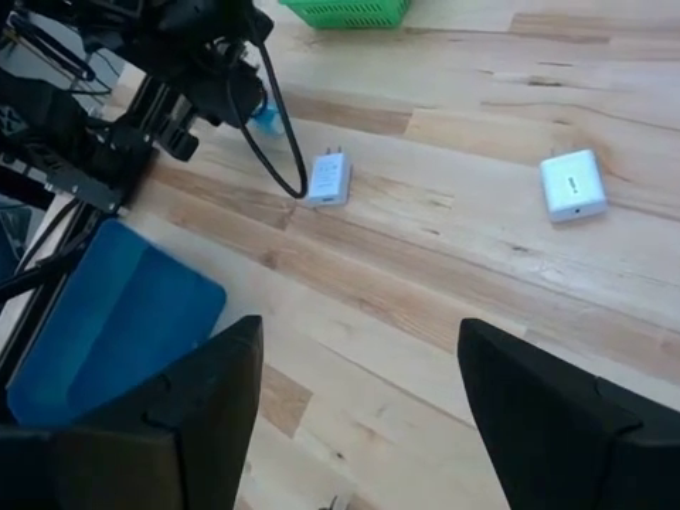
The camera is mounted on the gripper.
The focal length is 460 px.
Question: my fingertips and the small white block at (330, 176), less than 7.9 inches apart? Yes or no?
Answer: no

